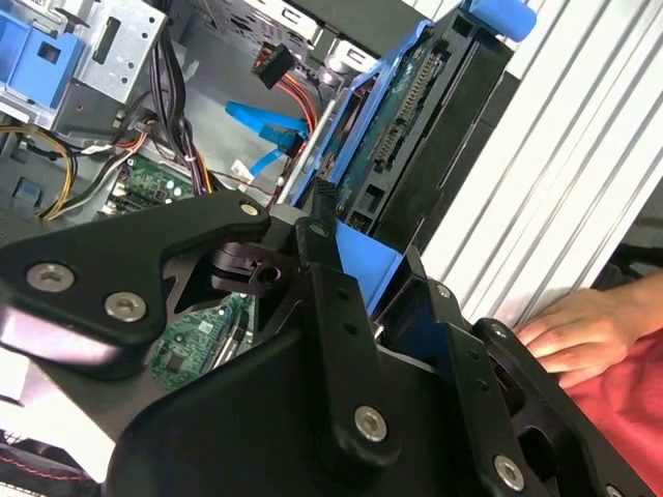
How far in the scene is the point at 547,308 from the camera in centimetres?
50.1

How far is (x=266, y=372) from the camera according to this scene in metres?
0.075

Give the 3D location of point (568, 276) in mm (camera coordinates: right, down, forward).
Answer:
(291, 39, 498)

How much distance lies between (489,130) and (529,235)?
0.832 feet

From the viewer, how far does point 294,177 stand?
0.964 ft

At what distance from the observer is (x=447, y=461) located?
75 mm

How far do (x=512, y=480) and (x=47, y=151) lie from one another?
0.472 metres

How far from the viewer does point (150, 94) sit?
33.9 cm

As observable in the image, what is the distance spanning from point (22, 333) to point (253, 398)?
37 mm

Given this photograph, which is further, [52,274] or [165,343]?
[165,343]

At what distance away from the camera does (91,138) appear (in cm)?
30.3

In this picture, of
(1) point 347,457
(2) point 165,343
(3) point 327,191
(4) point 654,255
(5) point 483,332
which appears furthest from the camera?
(4) point 654,255

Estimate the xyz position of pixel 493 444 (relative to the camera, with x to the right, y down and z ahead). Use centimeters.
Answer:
(3.0, 3.6, 7.4)

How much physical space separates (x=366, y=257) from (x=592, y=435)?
7.4 cm

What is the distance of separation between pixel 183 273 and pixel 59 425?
41mm

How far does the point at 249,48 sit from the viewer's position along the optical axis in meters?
0.405

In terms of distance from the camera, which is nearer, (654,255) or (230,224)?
(230,224)

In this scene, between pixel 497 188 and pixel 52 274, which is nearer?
pixel 52 274

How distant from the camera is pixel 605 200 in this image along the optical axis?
1.584 feet

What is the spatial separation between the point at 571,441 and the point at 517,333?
0.428 metres

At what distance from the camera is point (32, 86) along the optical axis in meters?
0.244

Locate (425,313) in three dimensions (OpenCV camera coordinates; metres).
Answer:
(0.028, 0.020, 0.120)

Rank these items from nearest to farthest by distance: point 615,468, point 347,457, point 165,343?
point 347,457, point 615,468, point 165,343
